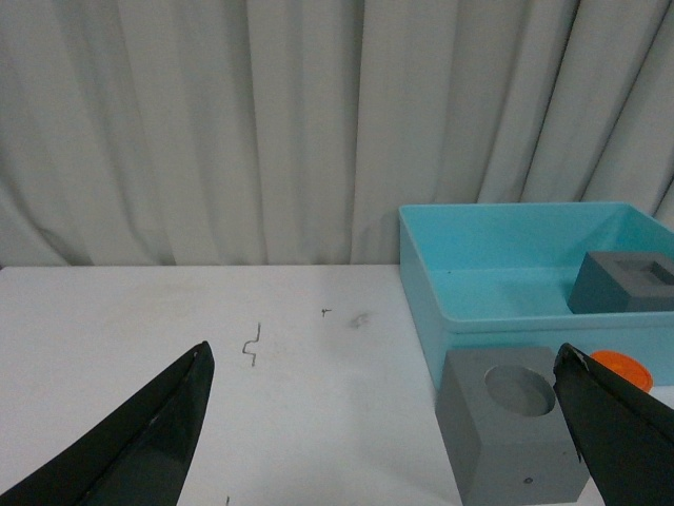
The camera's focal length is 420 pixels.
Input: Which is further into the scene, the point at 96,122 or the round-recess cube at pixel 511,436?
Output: the point at 96,122
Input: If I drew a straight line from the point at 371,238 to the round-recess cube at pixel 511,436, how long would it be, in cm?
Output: 34.9 centimetres
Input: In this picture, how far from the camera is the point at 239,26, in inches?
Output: 17.6 inches
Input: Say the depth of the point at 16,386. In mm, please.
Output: 429 millimetres
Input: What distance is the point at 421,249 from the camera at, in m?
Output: 0.579 metres
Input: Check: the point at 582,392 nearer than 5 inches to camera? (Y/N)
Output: Y
